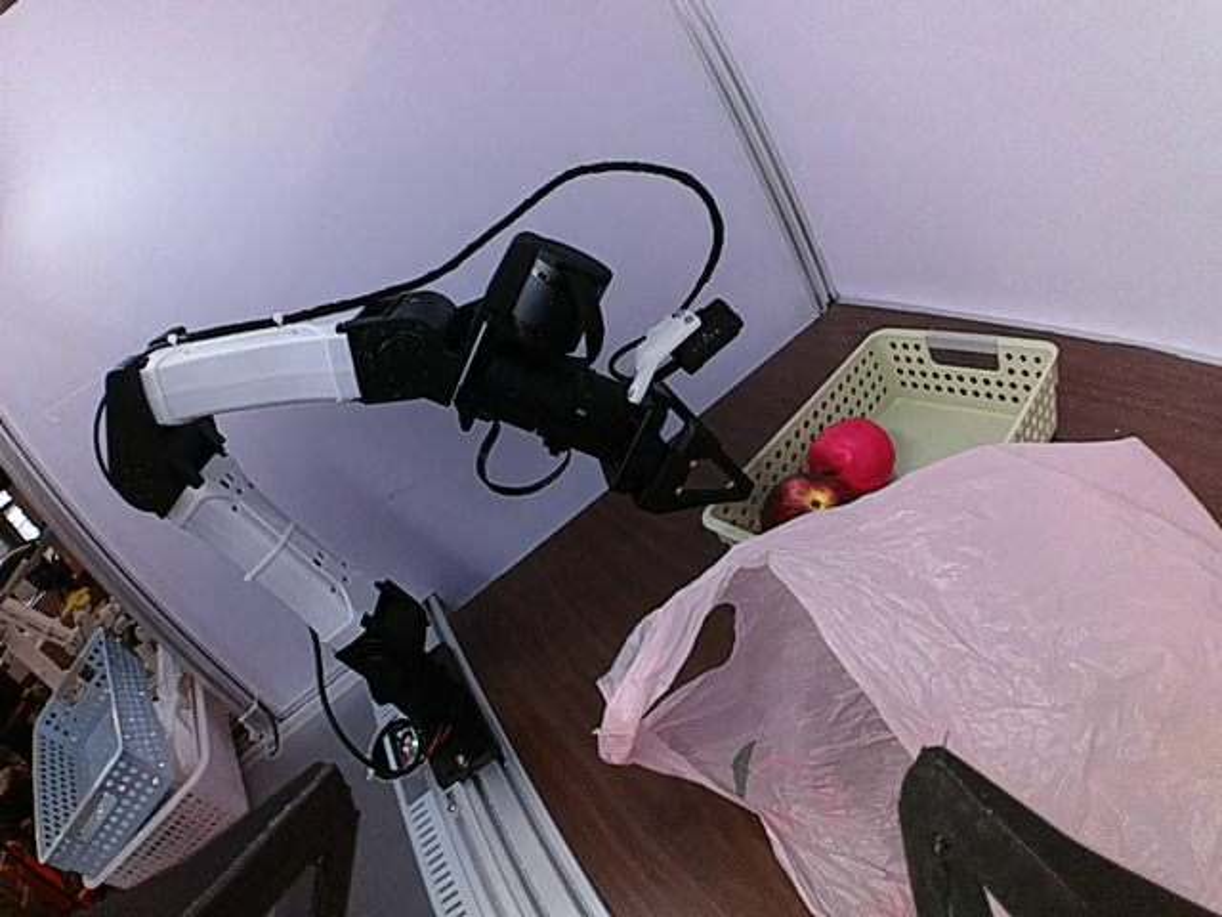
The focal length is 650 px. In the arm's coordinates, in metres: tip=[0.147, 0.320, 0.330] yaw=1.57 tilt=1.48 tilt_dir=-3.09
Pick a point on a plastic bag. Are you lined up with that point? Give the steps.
Plastic bag: at (1012, 610)
Spot straight below the gripper: below the picture
Offset right in the picture: about 0.100 m
Offset up in the picture: about 0.102 m
Picture right, in the arm's axes = (cos(yaw), sin(yaw)) = (cos(1.57), sin(1.57)) = (0.001, 1.000)
Picture up, in the arm's axes = (-sin(yaw), cos(yaw)) = (-1.000, 0.001)
Move = offset right * picture right + offset up * picture up = 0.100 * (0.001, 1.000) + 0.102 * (-1.000, 0.001) = (-0.102, 0.100) m
New position = tip + move = (0.147, 0.320) + (-0.102, 0.100) = (0.045, 0.420) m
Distance to move = sqrt((-0.102)^2 + 0.100^2) = 0.143 m
Lined up (within 0.02 m)? 0.143 >= 0.02, so no
